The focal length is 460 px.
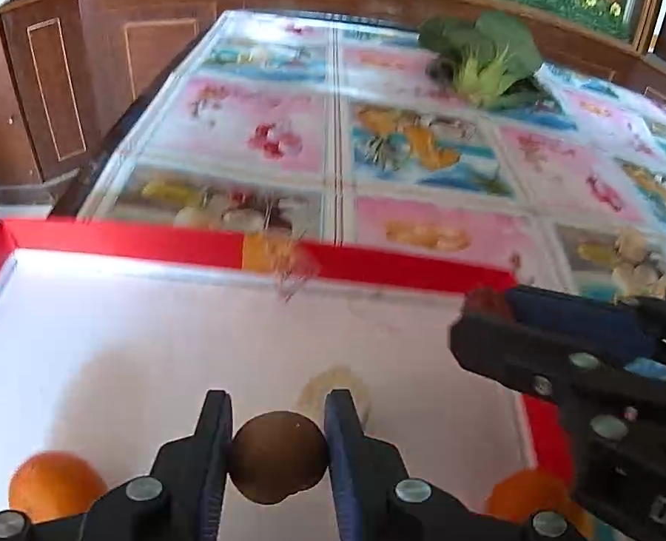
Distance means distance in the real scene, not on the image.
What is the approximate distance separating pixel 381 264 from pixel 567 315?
0.309 feet

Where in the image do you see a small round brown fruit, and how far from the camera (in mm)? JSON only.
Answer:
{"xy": [278, 462], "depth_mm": 99}

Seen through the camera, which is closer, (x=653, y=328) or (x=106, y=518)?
(x=106, y=518)

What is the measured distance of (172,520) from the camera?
6.9 centimetres

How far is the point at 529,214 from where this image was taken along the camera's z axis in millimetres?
301

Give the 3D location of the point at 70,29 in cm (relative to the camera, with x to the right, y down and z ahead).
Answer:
(-72.7, -71.4, 101.8)

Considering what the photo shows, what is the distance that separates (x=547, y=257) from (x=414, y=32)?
42.9 cm

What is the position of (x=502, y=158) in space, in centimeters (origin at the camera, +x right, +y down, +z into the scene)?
(14.2, -9.3, 35.3)

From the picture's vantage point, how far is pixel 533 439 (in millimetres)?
173

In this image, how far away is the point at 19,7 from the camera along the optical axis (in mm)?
867

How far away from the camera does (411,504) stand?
75mm

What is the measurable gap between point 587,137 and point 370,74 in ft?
0.803

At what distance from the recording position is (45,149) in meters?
1.192

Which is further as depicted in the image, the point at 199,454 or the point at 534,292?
the point at 534,292

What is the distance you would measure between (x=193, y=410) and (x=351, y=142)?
23.7 cm

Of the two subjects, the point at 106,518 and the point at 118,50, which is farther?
the point at 118,50

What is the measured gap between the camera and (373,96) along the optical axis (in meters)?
0.401

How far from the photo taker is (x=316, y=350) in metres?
0.193
